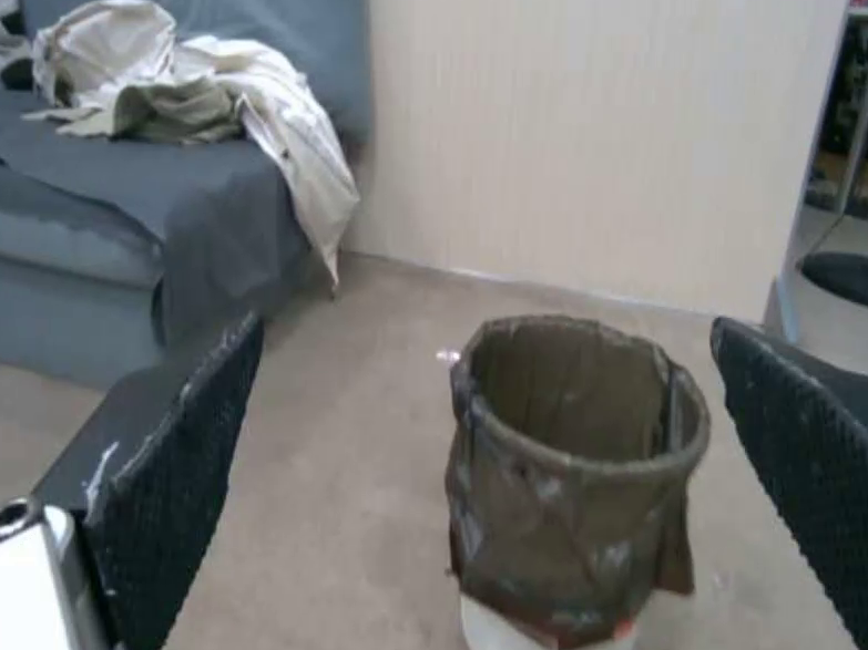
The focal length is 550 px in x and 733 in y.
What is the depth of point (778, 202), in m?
1.332
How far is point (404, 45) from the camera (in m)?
1.377
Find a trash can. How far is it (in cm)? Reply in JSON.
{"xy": [571, 492], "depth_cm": 44.8}
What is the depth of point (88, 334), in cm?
88.1
